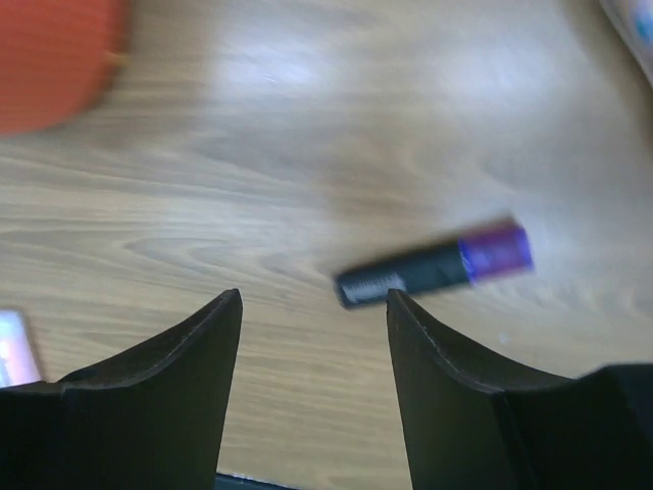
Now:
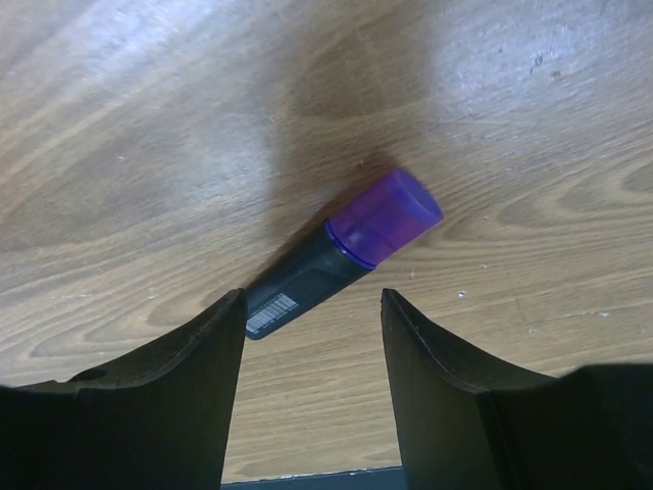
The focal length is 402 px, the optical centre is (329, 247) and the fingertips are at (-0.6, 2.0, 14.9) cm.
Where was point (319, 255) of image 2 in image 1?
[442, 259]
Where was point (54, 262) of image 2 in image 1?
[235, 182]
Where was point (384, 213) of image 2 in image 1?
[507, 250]
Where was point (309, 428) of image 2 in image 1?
[306, 423]
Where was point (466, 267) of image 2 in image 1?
[516, 320]
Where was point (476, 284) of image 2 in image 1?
[515, 333]
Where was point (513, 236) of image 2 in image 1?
[558, 310]
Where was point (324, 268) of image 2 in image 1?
[443, 269]
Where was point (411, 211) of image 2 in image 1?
[523, 256]
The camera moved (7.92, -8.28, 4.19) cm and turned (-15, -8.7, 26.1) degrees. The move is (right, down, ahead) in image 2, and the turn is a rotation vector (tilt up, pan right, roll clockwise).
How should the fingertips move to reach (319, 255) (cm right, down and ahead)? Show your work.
Match in image 1: (442, 259)
Lens distortion: small
Corrected for the turn = (442, 259) rotated by (15, 8.7, -26.1) degrees = (484, 81)
Disparity in y = 81 - 255 = -174 px
Pixels from centre = 81 - 247 = -166 px
Depth = (focal length · move down - pixels from centre · move ahead) / disparity = (402 · (-8.28) - (-166) · 4.19) / (-174) = (-3328.56 - (-695.54)) / (-174) = -2633.02 / (-174) = 15.1 cm
Right of the camera = (x - centre x) · depth / focal length = (319 - 329) · 15.1 / 402 = -0.4 cm
Down from the camera = (y - centre y) · depth / focal length = (255 - 247) · 15.1 / 402 = 0.3 cm
From the fingertips = (right, down, depth) - fingertips = (-0.4, 0.3, 15.1) - (-0.6, 2.0, 14.9) = (0.2, -1.7, 0.2) cm
If I closed now, would that point be between the fingertips? maybe
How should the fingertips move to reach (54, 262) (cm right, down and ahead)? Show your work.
Match in image 1: (235, 182)
Lens distortion: small
Corrected for the turn = (235, 182) rotated by (15, 8.7, -26.1) degrees = (248, 112)
Disparity in x = 248 - 54 = 194 px
Pixels from centre = 248 - 329 = -81 px
Depth = (focal length · move right - pixels from centre · move ahead) / disparity = (402 · 7.92 - (-81) · 4.19) / 194 = (3183.84 - (-339.39)) / 194 = 3523.23 / 194 = 18.2 cm
Right of the camera = (x - centre x) · depth / focal length = (54 - 329) · 18.2 / 402 = -12.5 cm
Down from the camera = (y - centre y) · depth / focal length = (262 - 247) · 18.2 / 402 = 0.7 cm
From the fingertips = (right, down, depth) - fingertips = (-12.5, 0.7, 18.2) - (-0.6, 2.0, 14.9) = (-11.9, -1.3, 3.3) cm
If I closed now, would that point be between the fingertips? no
